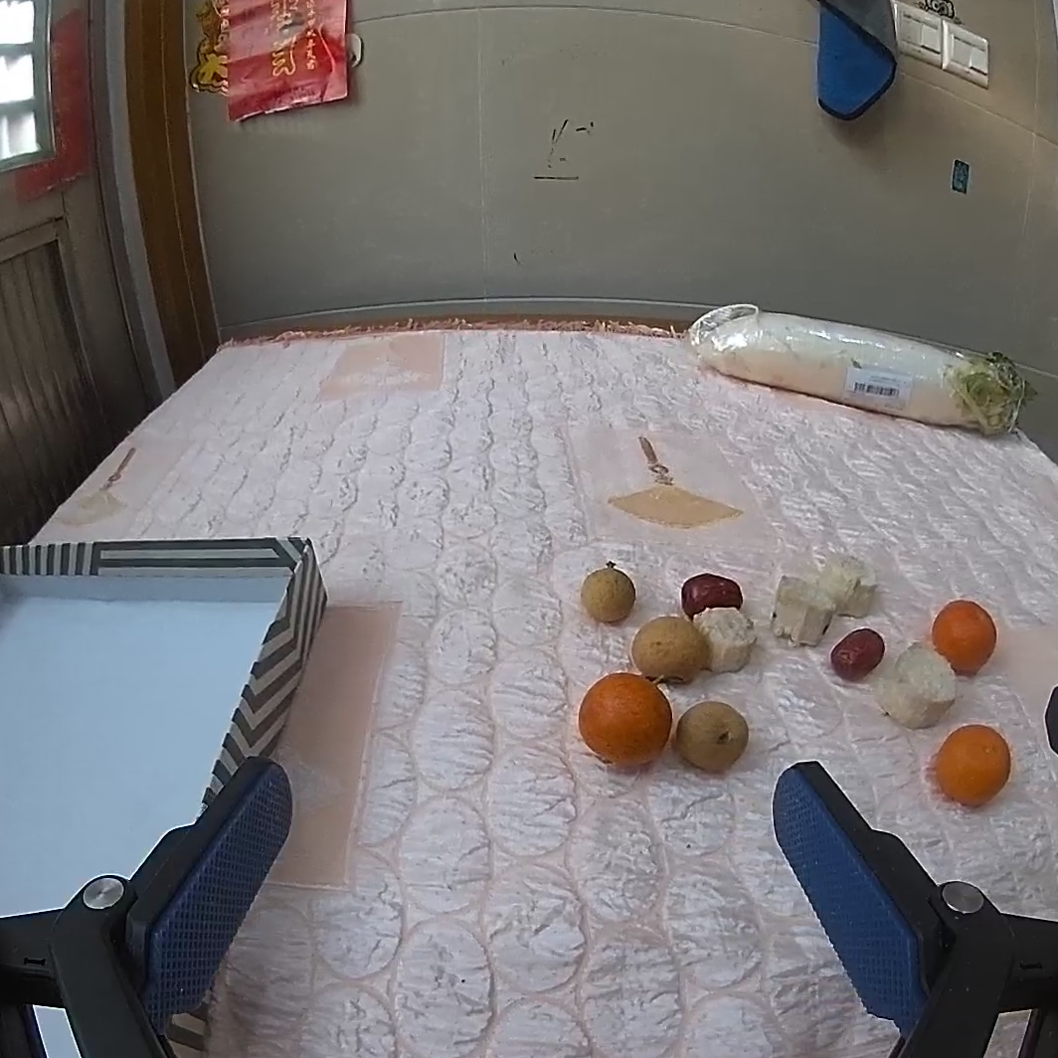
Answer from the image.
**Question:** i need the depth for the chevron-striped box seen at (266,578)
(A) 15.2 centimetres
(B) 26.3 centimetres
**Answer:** (B) 26.3 centimetres

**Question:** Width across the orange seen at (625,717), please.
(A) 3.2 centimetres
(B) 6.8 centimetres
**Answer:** (A) 3.2 centimetres

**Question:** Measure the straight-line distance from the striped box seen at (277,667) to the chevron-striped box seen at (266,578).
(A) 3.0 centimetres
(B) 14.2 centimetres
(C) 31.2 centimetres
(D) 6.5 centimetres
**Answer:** (D) 6.5 centimetres

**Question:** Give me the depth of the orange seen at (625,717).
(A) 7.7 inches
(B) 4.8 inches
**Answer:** (A) 7.7 inches

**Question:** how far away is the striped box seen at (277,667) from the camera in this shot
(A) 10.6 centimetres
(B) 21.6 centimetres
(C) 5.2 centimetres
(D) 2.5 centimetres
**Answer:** (B) 21.6 centimetres

